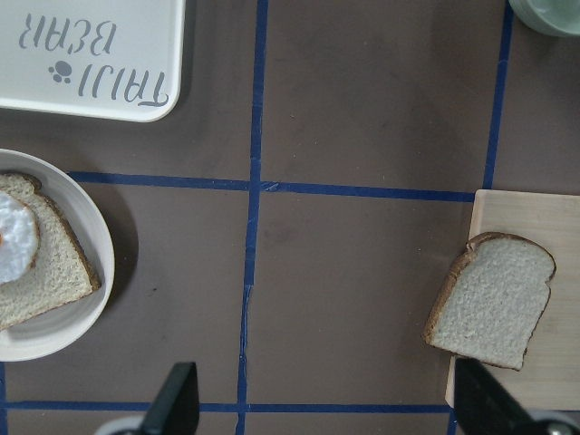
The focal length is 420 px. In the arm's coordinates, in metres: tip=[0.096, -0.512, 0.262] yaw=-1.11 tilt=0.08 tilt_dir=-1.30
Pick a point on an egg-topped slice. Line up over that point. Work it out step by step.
Egg-topped slice: pixel (19, 228)
Going straight down, the gripper lands at: (284, 247)
Gap right in the image ~ -0.239 m
Gap up in the image ~ 0.029 m
Image right, in the arm's axes = (cos(yaw), sin(yaw)) = (cos(-1.11), sin(-1.11)) = (0.445, -0.896)
Image up, in the arm's axes = (-sin(yaw), cos(yaw)) = (0.896, 0.445)
Move = gap right * image right + gap up * image up = -0.239 * (0.445, -0.896) + 0.029 * (0.896, 0.445) = (-0.080, 0.227) m
New position = tip + move = (0.096, -0.512) + (-0.080, 0.227) = (0.016, -0.285) m
Distance to move = sqrt((-0.080)**2 + 0.227**2) = 0.241 m
Lined up before moving (within 0.02 m)? 0.241 >= 0.02, so no
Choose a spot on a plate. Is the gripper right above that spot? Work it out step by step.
Plate: pixel (45, 334)
Going straight down, the gripper lands at: (284, 247)
Gap right in the image ~ -0.236 m
Gap up in the image ~ -0.079 m
Image right, in the arm's axes = (cos(yaw), sin(yaw)) = (cos(-1.11), sin(-1.11)) = (0.445, -0.896)
Image up, in the arm's axes = (-sin(yaw), cos(yaw)) = (0.896, 0.445)
Move = gap right * image right + gap up * image up = -0.236 * (0.445, -0.896) + (-0.079) * (0.896, 0.445) = (-0.176, 0.176) m
New position = tip + move = (0.096, -0.512) + (-0.176, 0.176) = (-0.080, -0.336) m
Distance to move = sqrt((-0.176)**2 + 0.176**2) = 0.249 m
Lined up (within 0.02 m)? 0.249 >= 0.02, so no
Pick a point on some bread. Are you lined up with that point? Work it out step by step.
Bread: pixel (494, 294)
Going straight down, the gripper lands at: (284, 247)
Gap right in the image ~ 0.211 m
Gap up in the image ~ -0.051 m
Image right, in the arm's axes = (cos(yaw), sin(yaw)) = (cos(-1.11), sin(-1.11)) = (0.445, -0.896)
Image up, in the arm's axes = (-sin(yaw), cos(yaw)) = (0.896, 0.445)
Move = gap right * image right + gap up * image up = 0.211 * (0.445, -0.896) + (-0.051) * (0.896, 0.445) = (0.048, -0.212) m
New position = tip + move = (0.096, -0.512) + (0.048, -0.212) = (0.144, -0.724) m
Distance to move = sqrt(0.048**2 + (-0.212)**2) = 0.217 m
Lined up (within 0.02 m)? 0.217 >= 0.02, so no
